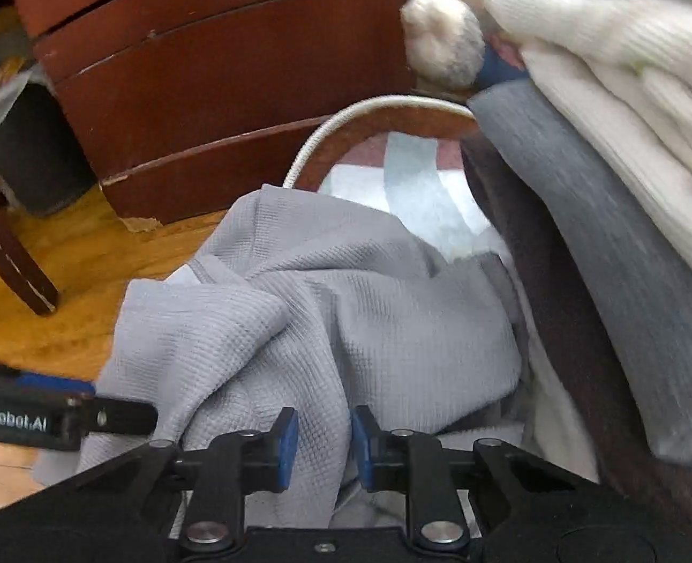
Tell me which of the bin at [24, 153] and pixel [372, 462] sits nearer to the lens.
pixel [372, 462]

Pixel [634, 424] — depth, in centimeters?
13.3

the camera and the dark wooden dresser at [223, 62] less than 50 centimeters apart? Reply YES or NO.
YES

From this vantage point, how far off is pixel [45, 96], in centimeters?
44.1

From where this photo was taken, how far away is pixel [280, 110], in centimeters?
41.5

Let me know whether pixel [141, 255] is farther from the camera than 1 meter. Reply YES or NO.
NO

